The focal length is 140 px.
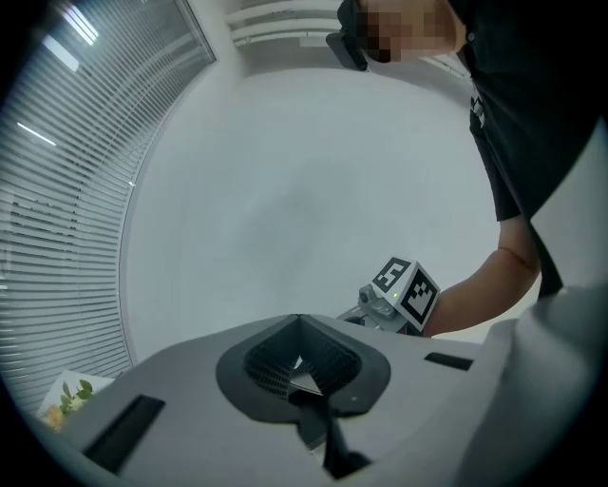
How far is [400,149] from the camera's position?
1.871 feet

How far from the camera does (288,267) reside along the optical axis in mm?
546

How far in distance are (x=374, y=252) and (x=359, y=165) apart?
0.392m

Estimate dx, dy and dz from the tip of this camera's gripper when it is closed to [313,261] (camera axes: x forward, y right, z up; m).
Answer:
(0.431, 0.028, -0.016)

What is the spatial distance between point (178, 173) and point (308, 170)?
2.004ft

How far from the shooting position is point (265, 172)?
60.3 centimetres

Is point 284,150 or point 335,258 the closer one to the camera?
point 335,258

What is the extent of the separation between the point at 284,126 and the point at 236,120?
339mm

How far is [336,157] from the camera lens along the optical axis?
586mm

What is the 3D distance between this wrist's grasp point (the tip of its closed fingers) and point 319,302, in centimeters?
44.9

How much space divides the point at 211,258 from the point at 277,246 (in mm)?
316

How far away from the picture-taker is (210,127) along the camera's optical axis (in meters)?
0.622

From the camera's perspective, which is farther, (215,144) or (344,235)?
(215,144)

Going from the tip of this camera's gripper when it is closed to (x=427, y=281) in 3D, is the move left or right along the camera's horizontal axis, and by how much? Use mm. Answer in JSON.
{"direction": "right", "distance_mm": 143}

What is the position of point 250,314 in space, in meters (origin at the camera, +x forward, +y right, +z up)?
(0.537, -0.220, -0.296)

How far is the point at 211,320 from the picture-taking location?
0.550 m

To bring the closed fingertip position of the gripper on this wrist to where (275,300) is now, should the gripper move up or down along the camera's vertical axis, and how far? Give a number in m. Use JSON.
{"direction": "down", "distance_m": 0.171}

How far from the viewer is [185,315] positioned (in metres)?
0.558

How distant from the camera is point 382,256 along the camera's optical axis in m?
0.521

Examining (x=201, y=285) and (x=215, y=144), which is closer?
(x=201, y=285)

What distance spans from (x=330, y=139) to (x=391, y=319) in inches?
29.52

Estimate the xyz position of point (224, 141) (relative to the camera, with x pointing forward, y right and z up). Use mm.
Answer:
(650, -447, 576)

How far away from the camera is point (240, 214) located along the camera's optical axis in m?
0.588

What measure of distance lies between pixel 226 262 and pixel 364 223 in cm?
59.6

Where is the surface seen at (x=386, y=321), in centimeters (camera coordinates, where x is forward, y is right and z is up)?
(15.5, 10.6, -10.1)
